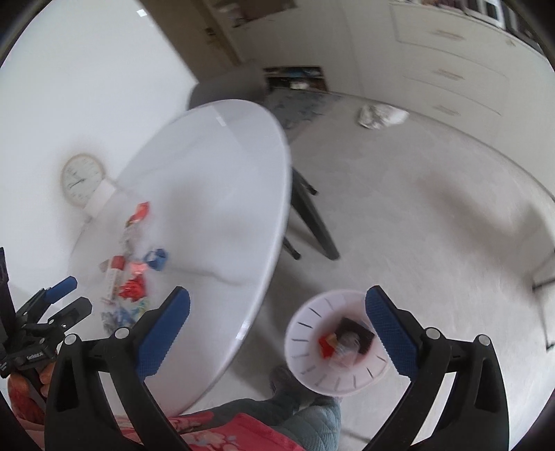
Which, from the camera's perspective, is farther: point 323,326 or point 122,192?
point 122,192

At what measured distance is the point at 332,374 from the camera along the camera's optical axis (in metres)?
0.472

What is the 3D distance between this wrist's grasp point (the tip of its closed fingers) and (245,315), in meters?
0.180

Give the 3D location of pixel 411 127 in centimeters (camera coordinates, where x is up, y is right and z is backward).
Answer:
(75.4, 101.2, -123.9)

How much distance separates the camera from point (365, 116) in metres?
1.413

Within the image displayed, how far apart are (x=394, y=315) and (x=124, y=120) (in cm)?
114.4

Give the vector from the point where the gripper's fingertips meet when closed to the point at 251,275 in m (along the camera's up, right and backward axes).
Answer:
(-0.034, -0.038, -0.179)

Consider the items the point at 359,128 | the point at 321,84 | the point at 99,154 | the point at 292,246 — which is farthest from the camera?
the point at 321,84

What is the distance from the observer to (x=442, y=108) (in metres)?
1.021

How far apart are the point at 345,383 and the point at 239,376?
0.740 metres

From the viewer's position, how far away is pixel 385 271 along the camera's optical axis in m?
0.911

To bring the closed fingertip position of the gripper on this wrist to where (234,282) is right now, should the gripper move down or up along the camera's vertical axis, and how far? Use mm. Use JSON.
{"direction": "down", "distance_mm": 46}

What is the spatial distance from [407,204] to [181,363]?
1.200 m

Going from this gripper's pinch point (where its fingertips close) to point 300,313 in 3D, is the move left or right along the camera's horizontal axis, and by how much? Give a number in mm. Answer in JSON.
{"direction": "right", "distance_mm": 54}

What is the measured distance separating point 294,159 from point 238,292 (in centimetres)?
134.6

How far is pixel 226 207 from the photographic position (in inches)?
15.73

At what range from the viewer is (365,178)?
119.6 cm

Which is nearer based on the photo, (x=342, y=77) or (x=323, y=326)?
(x=323, y=326)

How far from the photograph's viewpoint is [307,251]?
1122mm

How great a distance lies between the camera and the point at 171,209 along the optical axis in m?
0.478

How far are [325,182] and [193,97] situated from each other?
919 mm

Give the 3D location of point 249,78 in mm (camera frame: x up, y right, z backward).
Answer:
(594, -108, -698)

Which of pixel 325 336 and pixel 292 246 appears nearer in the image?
pixel 325 336

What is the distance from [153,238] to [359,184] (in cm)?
111.9

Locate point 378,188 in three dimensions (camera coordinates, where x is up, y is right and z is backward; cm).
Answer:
(23.3, 59.1, -113.4)

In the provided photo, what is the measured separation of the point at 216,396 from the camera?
2.899ft

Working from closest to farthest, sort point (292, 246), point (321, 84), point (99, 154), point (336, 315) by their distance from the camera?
point (336, 315), point (99, 154), point (292, 246), point (321, 84)
